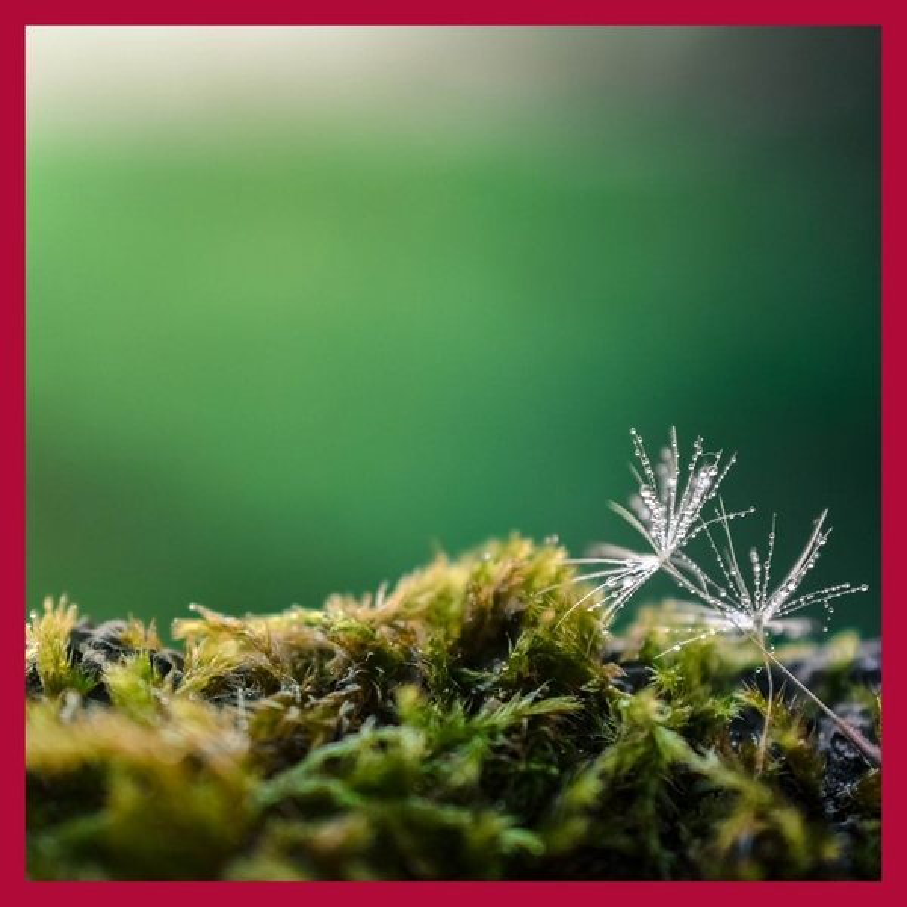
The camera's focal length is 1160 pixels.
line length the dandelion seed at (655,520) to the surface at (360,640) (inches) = 0.6
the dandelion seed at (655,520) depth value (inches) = 2.1
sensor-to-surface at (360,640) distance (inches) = 2.0
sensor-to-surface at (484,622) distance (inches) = 2.2
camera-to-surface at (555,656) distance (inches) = 2.0
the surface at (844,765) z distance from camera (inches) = 2.1
